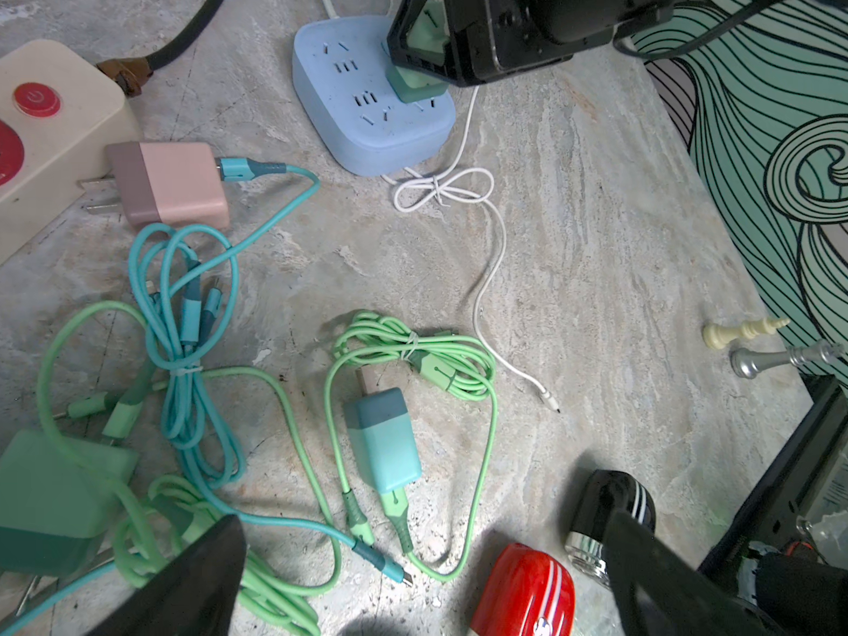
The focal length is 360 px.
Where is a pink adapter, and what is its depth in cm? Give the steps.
Location: (171, 182)
Edges: (167, 142), (167, 224)
Apparent span = 224 - 142 = 82 px
True span ~ 4.2 cm
Depth = focal length * true span / apparent span = 360 * 4.2 / 82 = 18.4 cm
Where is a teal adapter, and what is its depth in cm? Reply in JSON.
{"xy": [384, 443], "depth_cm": 18.3}
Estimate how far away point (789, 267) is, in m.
0.468
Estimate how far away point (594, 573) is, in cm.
24.5
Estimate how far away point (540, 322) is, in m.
0.291
